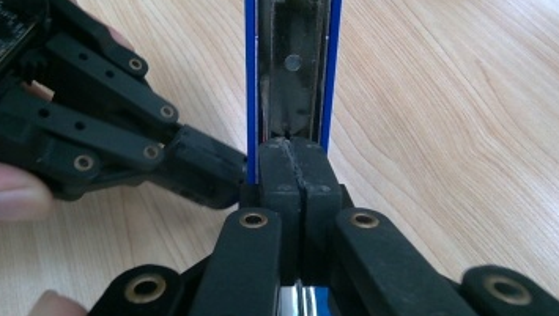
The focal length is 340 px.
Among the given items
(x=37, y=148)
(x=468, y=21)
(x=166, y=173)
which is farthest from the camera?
(x=468, y=21)

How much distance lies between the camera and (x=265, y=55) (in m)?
0.09

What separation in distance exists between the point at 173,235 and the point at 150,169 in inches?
2.22

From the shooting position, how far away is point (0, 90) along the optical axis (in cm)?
9.3

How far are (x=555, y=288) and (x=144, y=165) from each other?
0.18 m

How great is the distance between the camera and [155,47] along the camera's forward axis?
21.1cm

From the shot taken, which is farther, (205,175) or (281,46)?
(205,175)

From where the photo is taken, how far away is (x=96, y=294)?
14.4cm

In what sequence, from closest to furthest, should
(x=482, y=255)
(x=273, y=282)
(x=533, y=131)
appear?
(x=273, y=282) → (x=482, y=255) → (x=533, y=131)

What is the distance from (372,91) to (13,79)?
0.569 ft

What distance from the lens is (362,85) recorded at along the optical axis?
0.678 ft

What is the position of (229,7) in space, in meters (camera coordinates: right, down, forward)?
(-0.035, -0.104, 0.231)

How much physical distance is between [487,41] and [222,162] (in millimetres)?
206

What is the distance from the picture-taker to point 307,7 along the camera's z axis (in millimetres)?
86

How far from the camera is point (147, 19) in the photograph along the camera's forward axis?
0.727ft

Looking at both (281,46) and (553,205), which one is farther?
(553,205)

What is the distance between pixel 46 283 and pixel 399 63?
0.731 ft

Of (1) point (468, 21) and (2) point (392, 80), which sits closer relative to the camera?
(2) point (392, 80)

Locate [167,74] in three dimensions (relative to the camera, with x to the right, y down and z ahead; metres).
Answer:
(-0.068, -0.050, 0.202)

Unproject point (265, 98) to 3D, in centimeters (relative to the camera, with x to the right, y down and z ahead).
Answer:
(-0.4, -1.7, 9.8)

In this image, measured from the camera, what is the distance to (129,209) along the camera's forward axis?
16.2cm

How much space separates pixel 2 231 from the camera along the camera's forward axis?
153 millimetres

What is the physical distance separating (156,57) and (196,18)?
4.2 cm
